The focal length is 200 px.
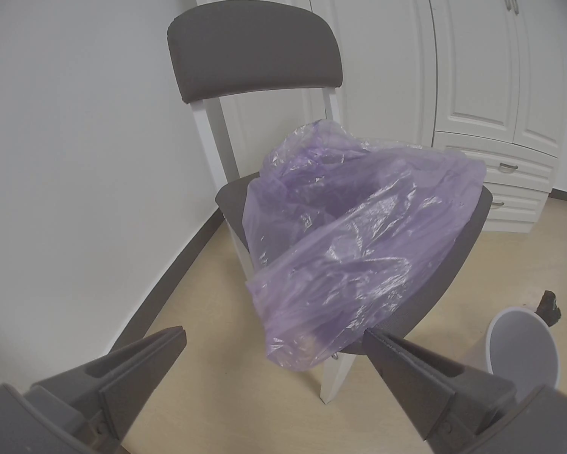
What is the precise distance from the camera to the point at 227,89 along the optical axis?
308 millimetres

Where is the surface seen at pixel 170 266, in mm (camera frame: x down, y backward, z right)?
(160, -715, -462)

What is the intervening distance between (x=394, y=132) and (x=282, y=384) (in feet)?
2.851

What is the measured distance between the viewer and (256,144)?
758mm

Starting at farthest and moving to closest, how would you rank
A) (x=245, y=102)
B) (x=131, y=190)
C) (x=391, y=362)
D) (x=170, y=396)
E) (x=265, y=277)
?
(x=245, y=102), (x=131, y=190), (x=170, y=396), (x=265, y=277), (x=391, y=362)

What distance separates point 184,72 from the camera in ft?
0.828

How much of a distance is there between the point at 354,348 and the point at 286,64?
1.541ft

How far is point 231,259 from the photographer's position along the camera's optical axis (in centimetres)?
84.2

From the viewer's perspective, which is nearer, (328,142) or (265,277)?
(265,277)

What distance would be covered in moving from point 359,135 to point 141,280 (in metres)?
0.939

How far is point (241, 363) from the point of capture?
47.2 centimetres

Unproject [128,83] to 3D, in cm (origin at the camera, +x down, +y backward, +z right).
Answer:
(-50.3, -46.3, -52.1)

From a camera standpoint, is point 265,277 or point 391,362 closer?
point 391,362

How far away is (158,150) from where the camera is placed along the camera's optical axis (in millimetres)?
642

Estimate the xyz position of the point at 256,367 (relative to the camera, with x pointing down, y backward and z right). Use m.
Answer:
(0.385, -0.459, -0.069)

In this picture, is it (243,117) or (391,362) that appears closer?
(391,362)

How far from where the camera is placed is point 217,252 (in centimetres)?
89.4

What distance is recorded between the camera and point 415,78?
488 mm

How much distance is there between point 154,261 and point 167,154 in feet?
1.397

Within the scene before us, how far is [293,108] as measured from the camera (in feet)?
2.127

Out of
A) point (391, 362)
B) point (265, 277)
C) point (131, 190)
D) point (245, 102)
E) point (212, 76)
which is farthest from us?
point (245, 102)

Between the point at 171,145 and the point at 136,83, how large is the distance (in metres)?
0.283

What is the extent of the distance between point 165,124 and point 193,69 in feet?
1.766
